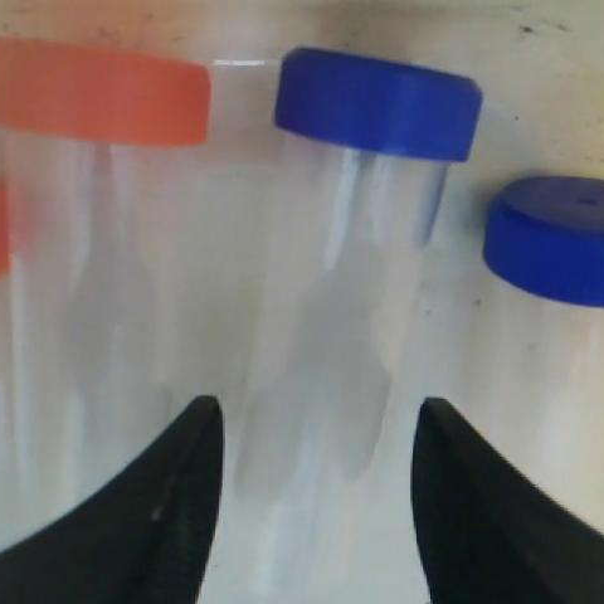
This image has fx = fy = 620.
Across and up/down, how far is the orange-capped tube located at [106, 125] from where the TCP is pointing in cm?
I'd say 3.5 cm left and 5.9 cm up.
